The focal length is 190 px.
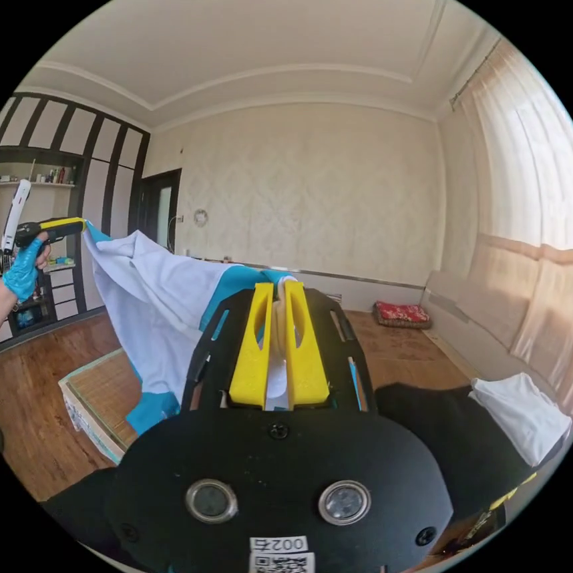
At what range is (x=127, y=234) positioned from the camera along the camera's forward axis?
245.3 centimetres

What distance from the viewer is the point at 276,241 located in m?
2.236

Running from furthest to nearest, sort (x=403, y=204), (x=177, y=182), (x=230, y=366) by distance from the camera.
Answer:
(x=177, y=182), (x=403, y=204), (x=230, y=366)

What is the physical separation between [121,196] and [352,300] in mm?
3960

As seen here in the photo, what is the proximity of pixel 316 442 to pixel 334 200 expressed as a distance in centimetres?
231.1

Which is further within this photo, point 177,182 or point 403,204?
point 177,182

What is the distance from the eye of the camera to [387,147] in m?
1.756

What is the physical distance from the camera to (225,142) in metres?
2.125

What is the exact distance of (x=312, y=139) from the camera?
6.315 feet

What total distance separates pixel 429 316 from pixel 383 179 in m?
1.663

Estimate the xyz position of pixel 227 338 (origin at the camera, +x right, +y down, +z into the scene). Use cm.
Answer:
(-2.6, 2.3, 7.8)

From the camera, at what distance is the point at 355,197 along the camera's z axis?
1965 millimetres

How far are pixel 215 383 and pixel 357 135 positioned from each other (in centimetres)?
276.2

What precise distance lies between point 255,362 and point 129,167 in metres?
4.005

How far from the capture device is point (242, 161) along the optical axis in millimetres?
2134

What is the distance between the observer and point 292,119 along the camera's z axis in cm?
191.1

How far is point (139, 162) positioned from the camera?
2.278 metres

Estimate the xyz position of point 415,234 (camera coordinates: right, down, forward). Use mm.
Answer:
(1561, -622, 1891)

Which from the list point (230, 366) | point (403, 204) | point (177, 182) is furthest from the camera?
point (177, 182)

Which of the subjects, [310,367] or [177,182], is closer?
[310,367]

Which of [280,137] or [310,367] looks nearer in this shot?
[310,367]

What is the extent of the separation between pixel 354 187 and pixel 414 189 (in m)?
0.775

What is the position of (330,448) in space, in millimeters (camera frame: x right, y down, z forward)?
(13, 45, 40)
